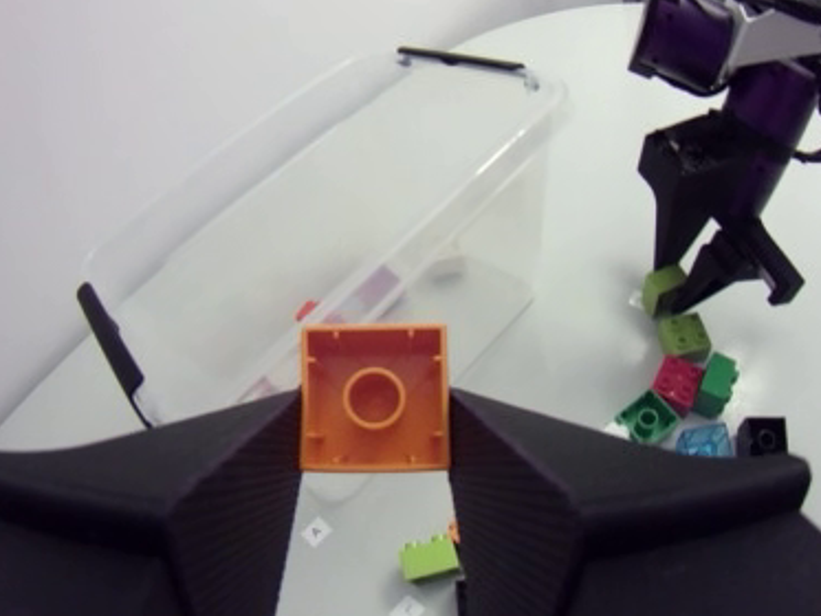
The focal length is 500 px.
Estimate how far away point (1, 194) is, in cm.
40.2
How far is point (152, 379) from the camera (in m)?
0.207
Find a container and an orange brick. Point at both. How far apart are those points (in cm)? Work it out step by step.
Container: pixel (241, 196), depth ~ 34.1 cm
Orange brick: pixel (375, 394), depth ~ 10.5 cm
Offset across the image ~ 12.2 cm
Depth offset = 34.1 - 10.5 = 23.6 cm
Distance = sqrt(offset across the image**2 + depth offset**2) = sqrt(12.2**2 + 23.6**2) = 26.6 cm
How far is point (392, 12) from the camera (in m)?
0.674
